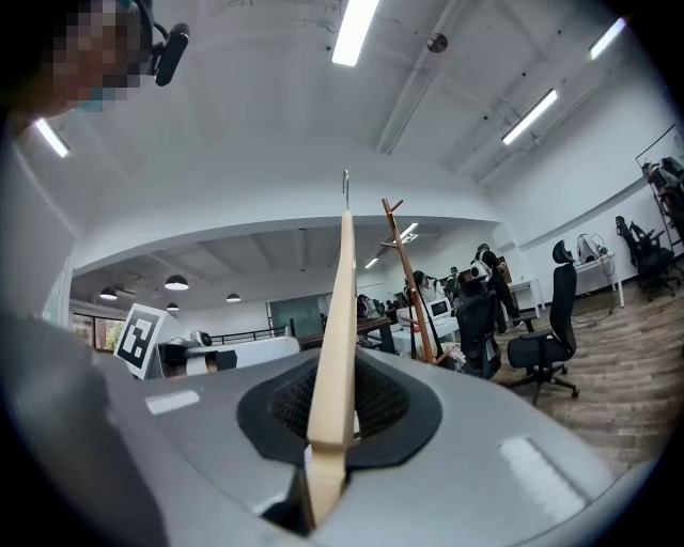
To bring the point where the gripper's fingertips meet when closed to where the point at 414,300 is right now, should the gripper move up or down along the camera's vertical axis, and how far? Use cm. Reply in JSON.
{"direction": "down", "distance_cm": 8.8}

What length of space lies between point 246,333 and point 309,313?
258.7 centimetres

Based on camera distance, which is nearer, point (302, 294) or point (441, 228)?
point (441, 228)

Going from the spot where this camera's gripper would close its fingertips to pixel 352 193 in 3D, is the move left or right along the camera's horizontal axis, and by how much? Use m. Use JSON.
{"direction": "right", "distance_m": 0.101}

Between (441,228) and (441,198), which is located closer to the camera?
(441,198)

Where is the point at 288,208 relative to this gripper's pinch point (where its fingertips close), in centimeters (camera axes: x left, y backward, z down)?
(58.4, -147.1, -70.1)

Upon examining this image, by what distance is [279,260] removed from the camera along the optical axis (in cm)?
538.1

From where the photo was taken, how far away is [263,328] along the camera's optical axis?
5.57m

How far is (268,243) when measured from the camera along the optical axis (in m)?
4.36

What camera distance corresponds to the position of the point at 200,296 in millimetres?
4989

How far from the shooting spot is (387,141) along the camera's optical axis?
208.9 centimetres

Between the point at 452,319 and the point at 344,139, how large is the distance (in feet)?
9.61

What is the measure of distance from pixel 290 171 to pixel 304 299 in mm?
5229

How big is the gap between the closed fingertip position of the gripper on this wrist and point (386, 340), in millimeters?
1622

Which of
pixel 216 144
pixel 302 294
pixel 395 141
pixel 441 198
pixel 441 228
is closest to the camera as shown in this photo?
pixel 216 144

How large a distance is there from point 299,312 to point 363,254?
340.8 cm

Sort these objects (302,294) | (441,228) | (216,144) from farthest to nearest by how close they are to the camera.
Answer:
1. (302,294)
2. (441,228)
3. (216,144)

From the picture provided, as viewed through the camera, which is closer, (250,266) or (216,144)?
(216,144)

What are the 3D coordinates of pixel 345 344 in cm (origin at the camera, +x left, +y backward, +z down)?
(-0.1, -8.8, 4.3)

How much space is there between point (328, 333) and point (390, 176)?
8.535 ft

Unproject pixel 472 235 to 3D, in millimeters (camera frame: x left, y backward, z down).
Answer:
(-3511, -3681, -961)

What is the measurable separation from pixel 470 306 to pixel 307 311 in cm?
596.8

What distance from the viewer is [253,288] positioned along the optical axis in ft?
18.55

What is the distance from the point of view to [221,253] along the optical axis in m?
4.19

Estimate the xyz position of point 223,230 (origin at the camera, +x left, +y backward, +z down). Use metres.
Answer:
(1.219, -1.387, -0.410)

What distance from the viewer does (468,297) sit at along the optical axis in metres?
1.04

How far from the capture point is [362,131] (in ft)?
6.43
